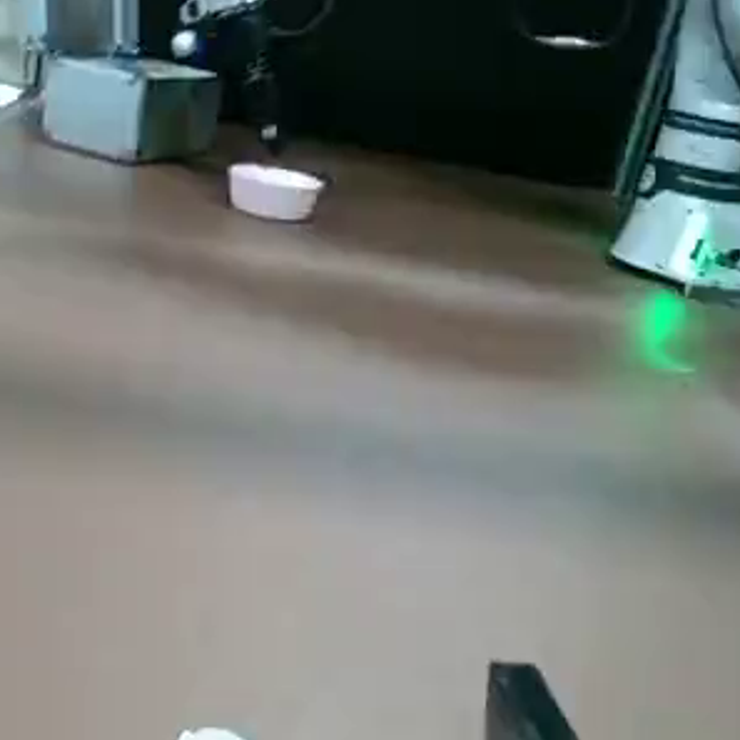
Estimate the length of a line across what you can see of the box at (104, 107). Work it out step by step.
Physical size ≈ 26.5 cm
Edges: (44, 102), (216, 119)
Size in pixels = √((216 − 44)² + (119 − 102)²) = 173 px
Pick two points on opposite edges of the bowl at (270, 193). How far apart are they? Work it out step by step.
Physical size ≈ 11.0 cm
Edges: (229, 186), (318, 201)
Size in pixels = √((318 − 229)² + (201 − 186)²) = 90 px
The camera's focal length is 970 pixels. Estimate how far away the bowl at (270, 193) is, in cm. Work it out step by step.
Depth = focal length × physical size / size in pixels = 970 × 11.0 / 90 = 118.6 cm
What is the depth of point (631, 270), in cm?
126.7
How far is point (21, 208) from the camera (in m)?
1.027
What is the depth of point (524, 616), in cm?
47.7
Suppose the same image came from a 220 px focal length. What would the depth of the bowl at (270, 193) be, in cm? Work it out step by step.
Depth = focal length × physical size / size in pixels = 220 × 11.0 / 90 = 26.9 cm
